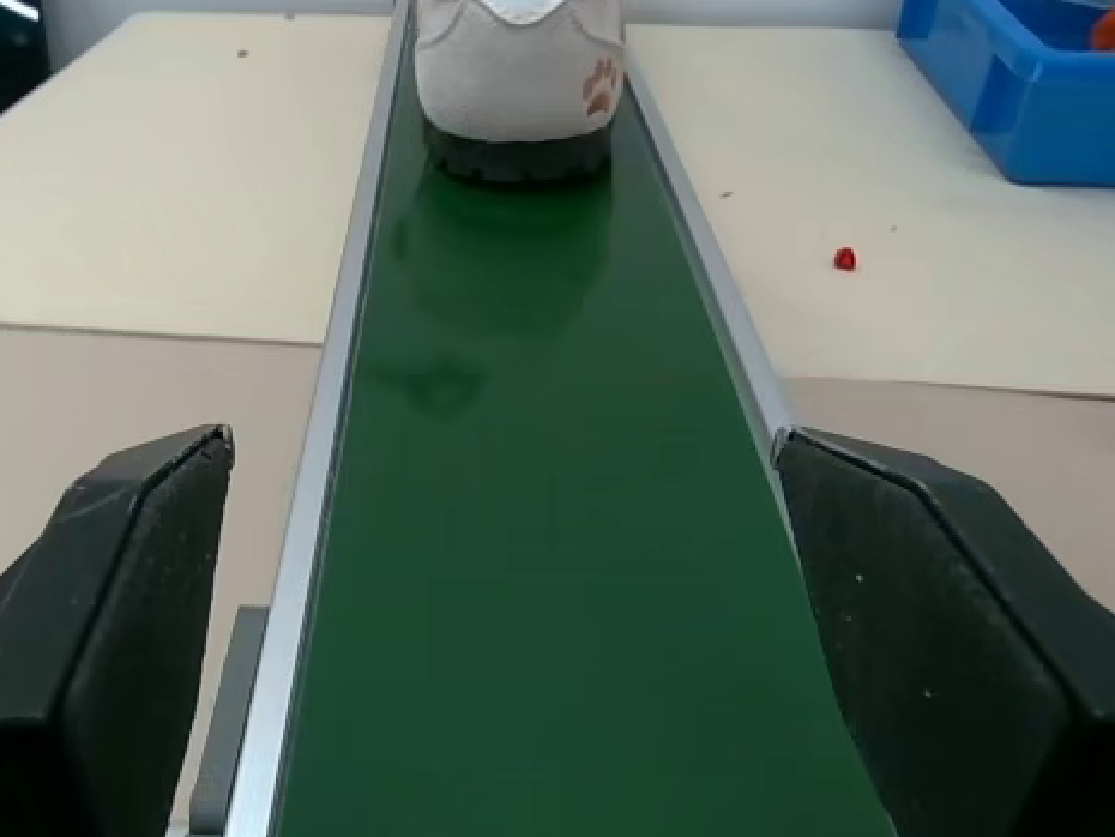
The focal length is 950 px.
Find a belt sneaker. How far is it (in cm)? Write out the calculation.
Pixel: (519, 41)
Endpoints: (416, 10), (622, 10)
Span in the image = 622 - 416 = 206 px
Physical span ~ 5.5 cm
Distance from the camera = focal length * physical span / span in the image = 950 * 5.5 / 206 = 25.4 cm
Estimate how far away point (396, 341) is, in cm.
20.8
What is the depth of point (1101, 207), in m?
0.40
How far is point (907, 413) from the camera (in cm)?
29.3
